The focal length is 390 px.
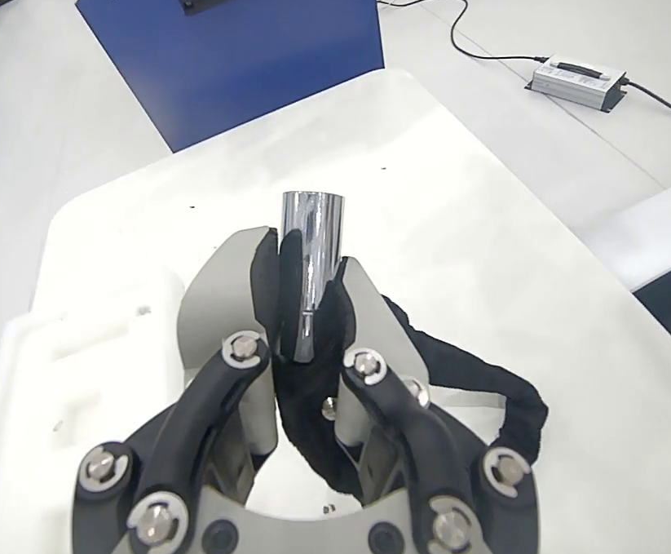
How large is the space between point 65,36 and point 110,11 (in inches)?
140.23

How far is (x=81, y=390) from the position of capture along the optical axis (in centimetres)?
35.2

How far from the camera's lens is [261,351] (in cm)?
8.7

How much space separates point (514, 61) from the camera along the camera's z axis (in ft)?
5.004

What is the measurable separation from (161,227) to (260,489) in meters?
0.351

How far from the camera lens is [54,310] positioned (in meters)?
0.413

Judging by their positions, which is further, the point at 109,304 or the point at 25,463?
the point at 109,304

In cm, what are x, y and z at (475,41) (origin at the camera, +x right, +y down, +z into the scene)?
(60.5, -101.2, 166.4)

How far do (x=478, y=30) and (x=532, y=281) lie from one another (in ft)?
5.891

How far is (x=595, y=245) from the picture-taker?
2.266ft

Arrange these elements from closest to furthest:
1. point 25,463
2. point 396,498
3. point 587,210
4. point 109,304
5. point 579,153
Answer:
point 396,498 < point 25,463 < point 109,304 < point 587,210 < point 579,153

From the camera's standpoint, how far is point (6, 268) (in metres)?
1.474

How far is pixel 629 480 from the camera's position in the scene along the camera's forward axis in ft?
0.851

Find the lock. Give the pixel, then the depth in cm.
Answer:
(313, 226), 11.9 cm

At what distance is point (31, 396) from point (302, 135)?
44.9cm

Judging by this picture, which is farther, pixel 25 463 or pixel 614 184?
pixel 614 184

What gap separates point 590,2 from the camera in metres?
1.649

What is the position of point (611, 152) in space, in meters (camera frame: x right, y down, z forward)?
(0.830, -0.375, 1.191)
